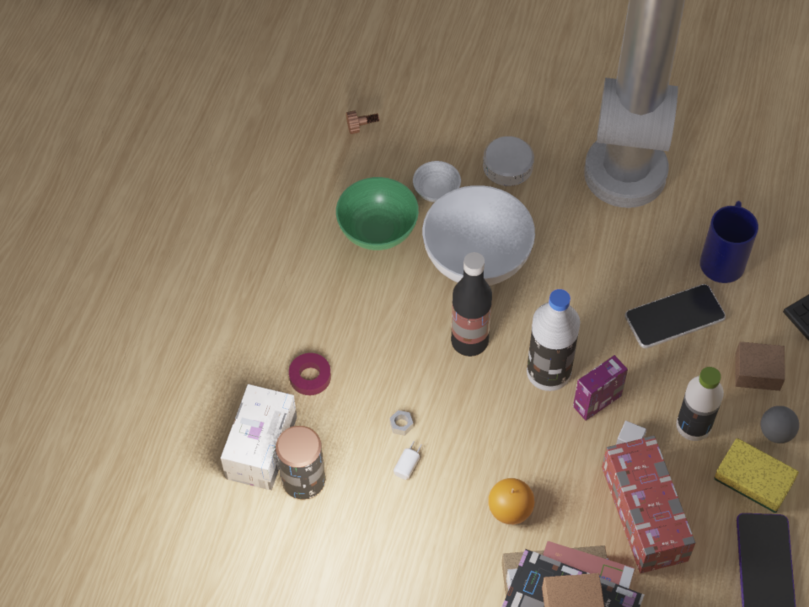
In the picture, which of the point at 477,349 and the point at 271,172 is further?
the point at 271,172

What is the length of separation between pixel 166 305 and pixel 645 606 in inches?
34.96

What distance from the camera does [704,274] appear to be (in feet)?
8.190

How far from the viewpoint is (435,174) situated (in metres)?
2.597

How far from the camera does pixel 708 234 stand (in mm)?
2435

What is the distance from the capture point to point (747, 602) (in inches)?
86.61

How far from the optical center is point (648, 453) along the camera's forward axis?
2.254 meters

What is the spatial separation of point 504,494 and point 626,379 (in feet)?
1.000

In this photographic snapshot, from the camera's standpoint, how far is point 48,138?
8.700ft

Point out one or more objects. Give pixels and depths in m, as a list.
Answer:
- ball [779, 424]: 2.296 m

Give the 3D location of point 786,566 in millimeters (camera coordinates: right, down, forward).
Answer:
(553, 381, 2227)

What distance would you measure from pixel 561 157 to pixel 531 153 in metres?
0.067

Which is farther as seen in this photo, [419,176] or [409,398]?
[419,176]

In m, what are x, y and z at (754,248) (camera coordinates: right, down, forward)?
(0.574, -0.091, 2.523)

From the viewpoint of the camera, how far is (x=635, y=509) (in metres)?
2.208

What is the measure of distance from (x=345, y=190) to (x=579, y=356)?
47.0 cm

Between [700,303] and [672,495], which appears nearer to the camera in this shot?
[672,495]

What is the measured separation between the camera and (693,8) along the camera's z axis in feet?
9.164
